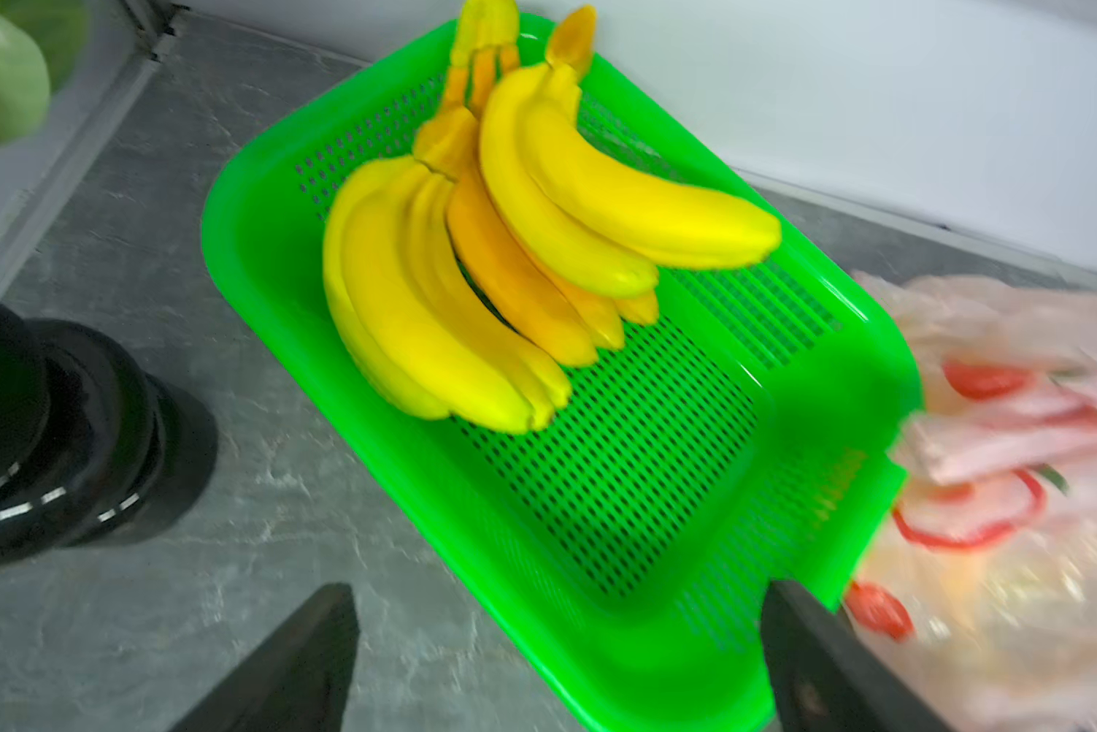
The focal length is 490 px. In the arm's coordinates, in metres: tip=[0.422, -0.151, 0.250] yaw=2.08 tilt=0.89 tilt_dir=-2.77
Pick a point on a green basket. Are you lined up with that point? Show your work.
Green basket: pixel (710, 475)
Spot straight below the gripper: (497, 582)
Error right in the image ≈ 0.153 m
Error up in the image ≈ 0.059 m
Image right, in the arm's axes = (cos(yaw), sin(yaw)) = (cos(2.08), sin(2.08)) = (-0.487, 0.873)
Image up, in the arm's axes = (-sin(yaw), cos(yaw)) = (-0.873, -0.487)
Move = error right × image right + error up × image up = 0.153 × (-0.487, 0.873) + 0.059 × (-0.873, -0.487) = (-0.126, 0.105) m
Goal = tip + move = (0.422, -0.151) + (-0.126, 0.105) = (0.296, -0.046) m
Distance to move = √((-0.126)² + 0.105²) = 0.164 m
Lined up (within 0.02 m)? 0.164 ≥ 0.02, so no
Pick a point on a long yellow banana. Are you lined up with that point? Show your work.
Long yellow banana: pixel (413, 338)
Spot straight below the gripper: (497, 582)
Error right in the image ≈ -0.047 m
Error up in the image ≈ 0.106 m
Image right, in the arm's axes = (cos(yaw), sin(yaw)) = (cos(2.08), sin(2.08)) = (-0.487, 0.873)
Image up, in the arm's axes = (-sin(yaw), cos(yaw)) = (-0.873, -0.487)
Move = error right × image right + error up × image up = -0.047 × (-0.487, 0.873) + 0.106 × (-0.873, -0.487) = (-0.070, -0.093) m
Goal = tip + move = (0.422, -0.151) + (-0.070, -0.093) = (0.352, -0.244) m
Distance to move = √((-0.070)² + (-0.093)²) = 0.116 m
Lined up (within 0.02 m)? 0.116 ≥ 0.02, so no
